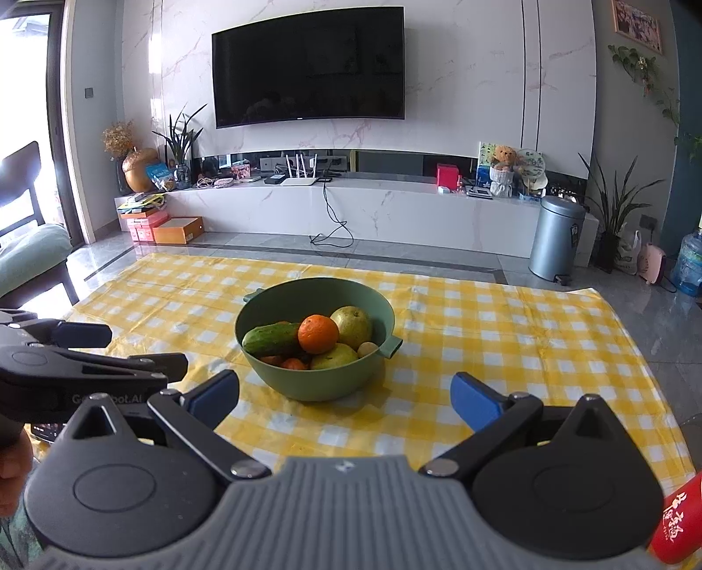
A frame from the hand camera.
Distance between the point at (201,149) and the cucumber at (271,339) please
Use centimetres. around 220.9 cm
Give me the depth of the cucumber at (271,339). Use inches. around 13.5 in
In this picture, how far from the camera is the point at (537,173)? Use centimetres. around 153.8 cm
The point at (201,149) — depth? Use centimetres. around 201.4 cm
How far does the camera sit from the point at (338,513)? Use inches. around 1.7 in
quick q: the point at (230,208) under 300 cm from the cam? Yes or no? yes
